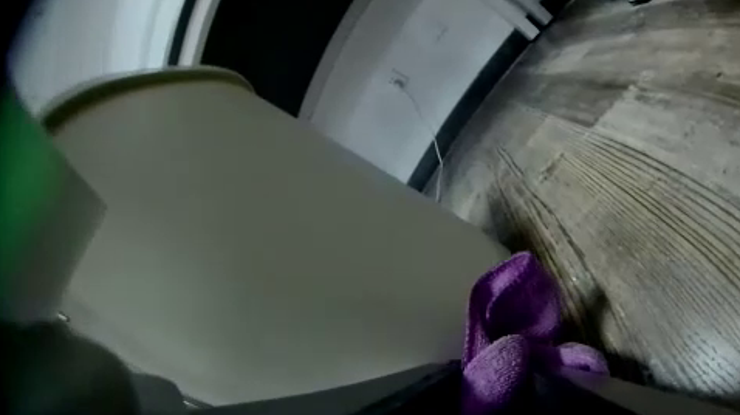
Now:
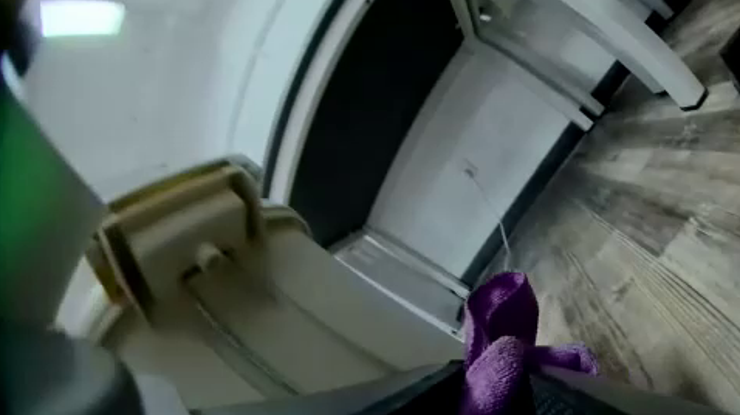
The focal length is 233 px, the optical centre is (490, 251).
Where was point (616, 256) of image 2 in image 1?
[547, 138]
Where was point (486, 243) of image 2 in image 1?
[422, 162]
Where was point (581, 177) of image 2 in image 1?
[520, 80]
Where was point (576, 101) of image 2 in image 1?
[522, 7]
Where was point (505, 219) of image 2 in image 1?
[440, 135]
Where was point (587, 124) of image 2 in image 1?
[532, 32]
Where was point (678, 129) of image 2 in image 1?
[625, 19]
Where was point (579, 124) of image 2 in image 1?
[524, 32]
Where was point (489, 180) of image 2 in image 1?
[422, 90]
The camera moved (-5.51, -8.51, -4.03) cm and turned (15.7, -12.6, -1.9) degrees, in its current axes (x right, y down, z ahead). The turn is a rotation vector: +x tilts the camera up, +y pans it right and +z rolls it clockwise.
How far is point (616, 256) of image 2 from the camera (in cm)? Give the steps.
Same point in image 1: (547, 138)
Lens distortion: too large to triangulate
Depth ≈ 38.6 cm
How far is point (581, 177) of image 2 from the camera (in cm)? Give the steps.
Same point in image 1: (520, 80)
Lens distortion: too large to triangulate
Depth ≈ 77.8 cm
